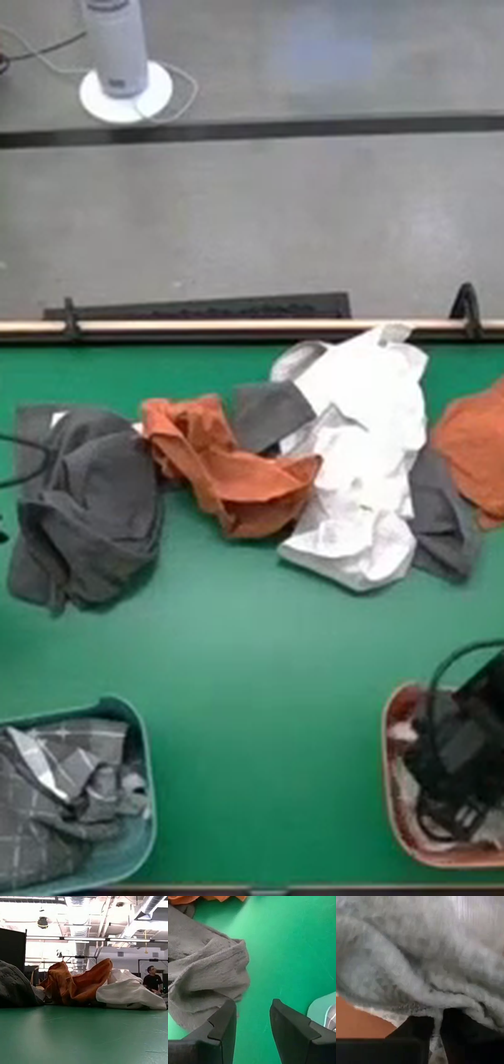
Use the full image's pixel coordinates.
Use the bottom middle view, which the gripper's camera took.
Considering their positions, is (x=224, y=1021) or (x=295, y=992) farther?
(x=295, y=992)

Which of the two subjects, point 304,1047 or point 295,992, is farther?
point 295,992

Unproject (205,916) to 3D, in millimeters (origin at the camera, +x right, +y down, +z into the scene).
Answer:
(-101, -137, 346)

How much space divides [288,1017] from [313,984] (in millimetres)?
343

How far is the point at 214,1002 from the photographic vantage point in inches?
11.02

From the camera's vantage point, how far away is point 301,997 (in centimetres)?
38.1

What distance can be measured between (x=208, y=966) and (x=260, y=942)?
7.53 inches

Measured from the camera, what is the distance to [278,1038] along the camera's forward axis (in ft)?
0.297

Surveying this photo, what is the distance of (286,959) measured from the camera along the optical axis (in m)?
0.388

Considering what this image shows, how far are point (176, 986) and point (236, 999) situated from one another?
5.95 inches

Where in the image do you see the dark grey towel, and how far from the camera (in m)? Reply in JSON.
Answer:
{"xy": [174, 962], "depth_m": 0.238}

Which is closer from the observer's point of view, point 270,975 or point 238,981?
point 238,981

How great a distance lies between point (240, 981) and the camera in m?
0.272

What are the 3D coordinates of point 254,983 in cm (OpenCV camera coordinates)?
(0.4, 0.7, 35.2)

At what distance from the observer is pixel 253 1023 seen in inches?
13.18

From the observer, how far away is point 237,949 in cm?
25.4

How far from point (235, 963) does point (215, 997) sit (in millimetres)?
74

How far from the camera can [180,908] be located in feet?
1.057
